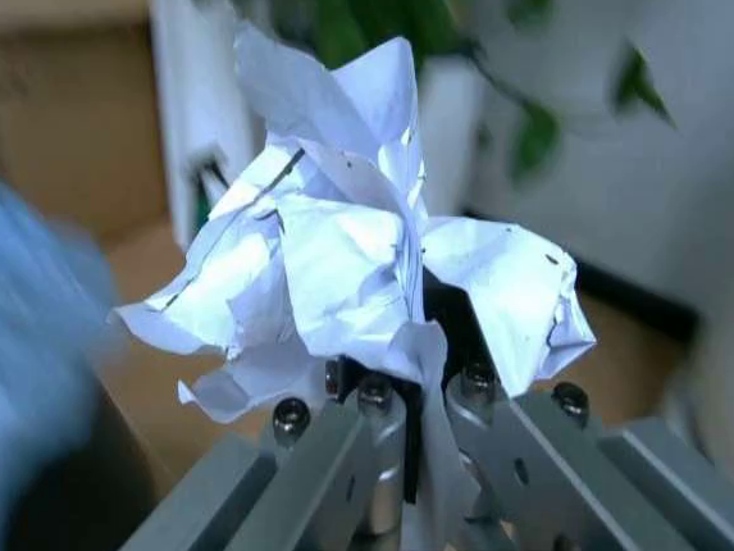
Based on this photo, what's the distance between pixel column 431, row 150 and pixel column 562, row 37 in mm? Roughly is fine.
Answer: About 411 mm.
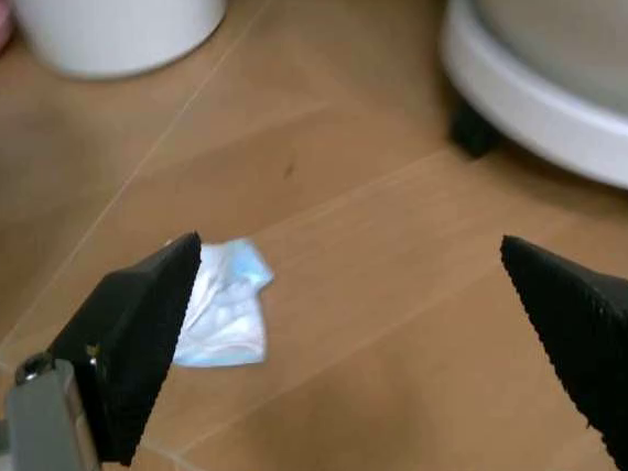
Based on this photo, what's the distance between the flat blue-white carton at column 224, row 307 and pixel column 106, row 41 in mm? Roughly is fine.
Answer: About 419 mm.
